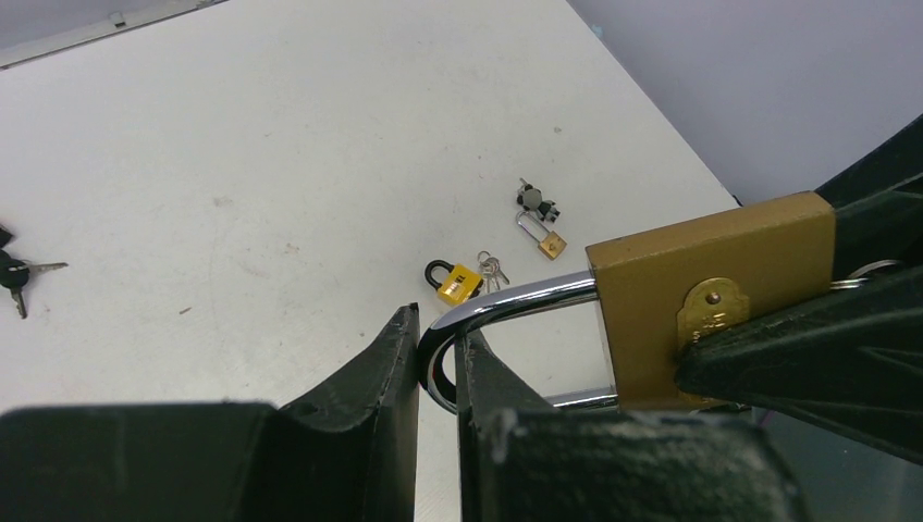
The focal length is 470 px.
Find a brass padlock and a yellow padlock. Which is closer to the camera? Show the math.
Brass padlock: pixel (552, 245), depth ≈ 60.1 cm
Yellow padlock: pixel (463, 283), depth ≈ 53.9 cm
Comparison: 53.9 < 60.1
Closer: yellow padlock
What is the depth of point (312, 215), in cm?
55.3
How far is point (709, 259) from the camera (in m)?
0.102
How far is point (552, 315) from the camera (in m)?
0.582
